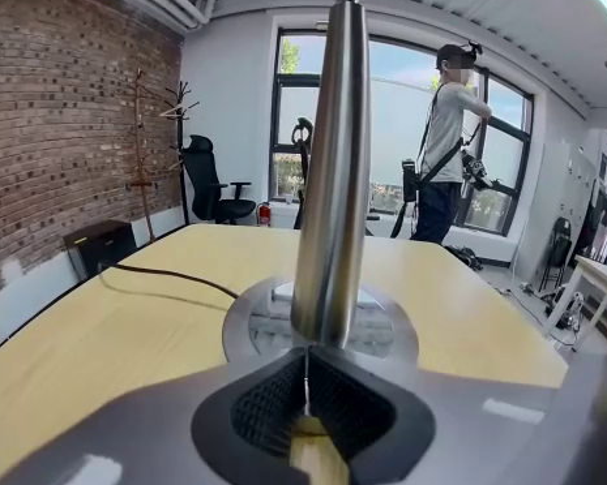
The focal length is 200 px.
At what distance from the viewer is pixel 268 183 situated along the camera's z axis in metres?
2.382

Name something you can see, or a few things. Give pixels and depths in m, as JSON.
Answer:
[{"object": "metal stem", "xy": [330, 159], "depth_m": 0.100}]

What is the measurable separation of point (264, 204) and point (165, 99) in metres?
1.713

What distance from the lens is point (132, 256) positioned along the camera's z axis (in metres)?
0.283

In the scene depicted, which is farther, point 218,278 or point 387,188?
point 387,188

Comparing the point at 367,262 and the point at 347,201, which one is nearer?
the point at 347,201

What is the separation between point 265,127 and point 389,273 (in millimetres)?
2312

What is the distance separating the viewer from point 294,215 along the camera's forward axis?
230.8cm

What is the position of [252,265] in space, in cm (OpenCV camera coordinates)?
(-7.6, 3.4, 28.9)

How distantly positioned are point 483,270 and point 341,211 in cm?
290.8

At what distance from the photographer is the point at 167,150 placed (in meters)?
1.970

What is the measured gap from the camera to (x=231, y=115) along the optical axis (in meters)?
1.954

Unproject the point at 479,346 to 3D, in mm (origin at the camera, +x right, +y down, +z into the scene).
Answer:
(174, 100, 139)

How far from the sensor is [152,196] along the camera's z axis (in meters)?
1.857

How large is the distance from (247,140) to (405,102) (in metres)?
1.894

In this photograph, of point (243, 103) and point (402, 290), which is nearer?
point (402, 290)

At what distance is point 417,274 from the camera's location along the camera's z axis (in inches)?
10.99

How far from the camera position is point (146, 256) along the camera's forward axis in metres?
0.289
